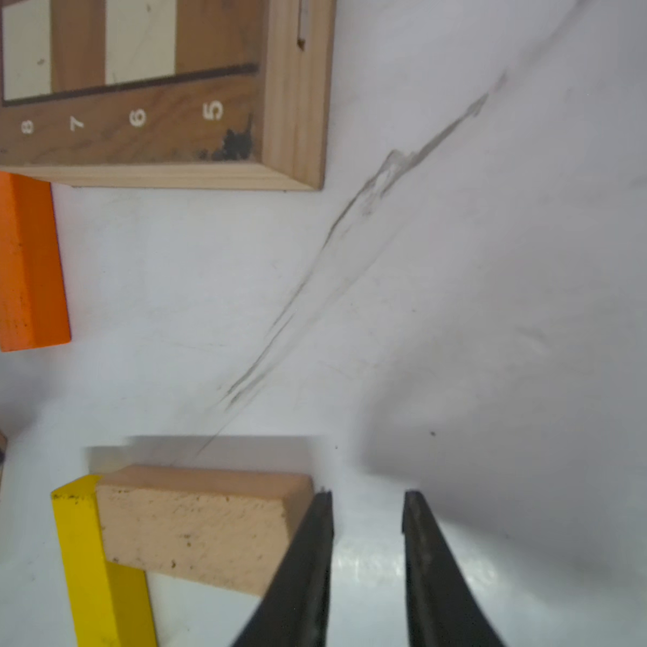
### Exercise: find the lateral displacement from the fingertips to the yellow block seen at column 109, row 596.
Left 9.5 cm

### Exercise: find the lateral displacement from the fingertips to the chequered board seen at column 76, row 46.
Left 7.7 cm

### Exercise: find the lateral displacement from the fingertips to the orange block seen at column 15, row 198.
Left 13.9 cm

### Exercise: find the lateral displacement from the fingertips to the beige block seen at column 206, row 527.
Left 4.9 cm

### What is the forward (approach-axis) distance from the jaw tips to the orange block seen at column 15, row 198?
About 8.2 cm

### i need the depth for the yellow block seen at column 109, row 596
About 13.3 cm

### For the chequered board, give the up-or-down offset from the gripper's boresight in the wrist image.
Up 10.3 cm

